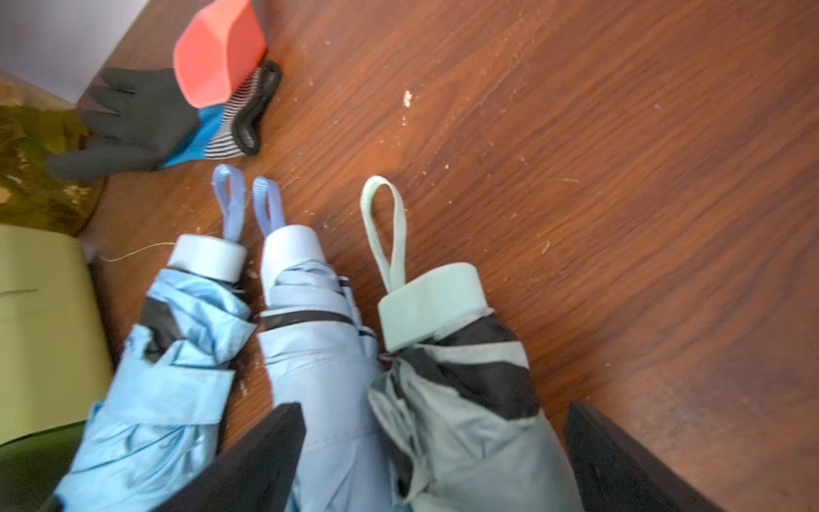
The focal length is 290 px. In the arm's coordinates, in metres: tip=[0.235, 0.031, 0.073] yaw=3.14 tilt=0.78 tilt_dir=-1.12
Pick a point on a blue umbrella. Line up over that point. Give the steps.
Blue umbrella: at (152, 429)
Where the gripper would land: (434, 412)
Offset right in the image ≈ -0.189 m
Offset up in the image ≈ -0.031 m
Image right, in the arm's axes = (cos(yaw), sin(yaw)) = (cos(3.14), sin(3.14)) = (-1.000, 0.002)
Image up, in the arm's axes = (-sin(yaw), cos(yaw)) = (-0.002, -1.000)
Move = offset right * image right + offset up * image up = -0.189 * (-1.000, 0.002) + (-0.031) * (-0.002, -1.000) = (0.189, 0.031) m
New position = tip + move = (0.235, 0.031) + (0.189, 0.031) = (0.424, 0.062) m
Distance to move = sqrt(0.189^2 + 0.031^2) = 0.192 m
Lined up before moving (within 0.02 m)? 0.192 >= 0.02, so no
